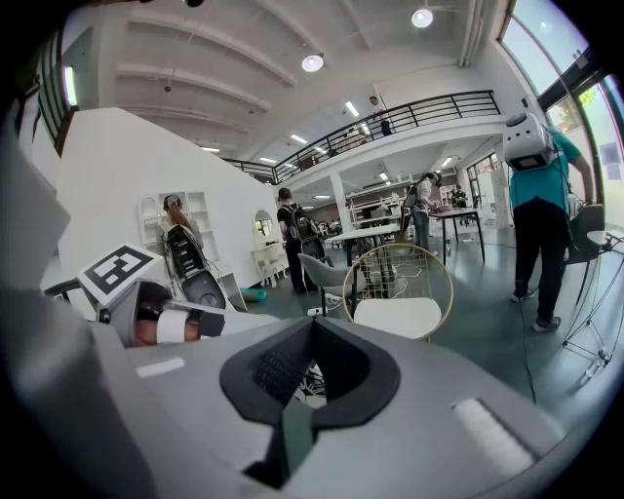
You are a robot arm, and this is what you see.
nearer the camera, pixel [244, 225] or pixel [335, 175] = Pixel [244, 225]
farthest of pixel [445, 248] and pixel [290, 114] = Pixel [290, 114]
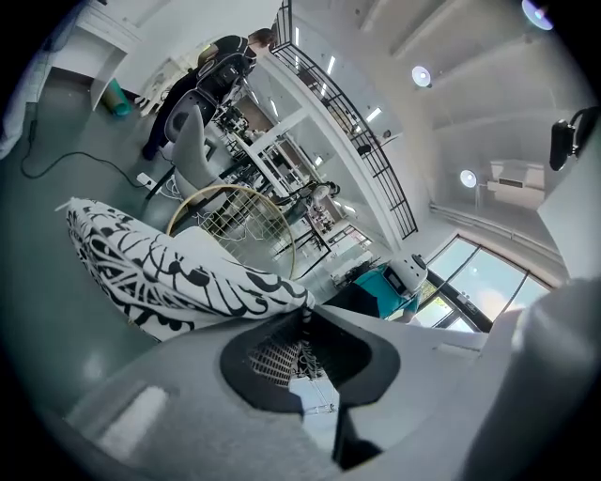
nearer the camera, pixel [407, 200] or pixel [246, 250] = Pixel [246, 250]
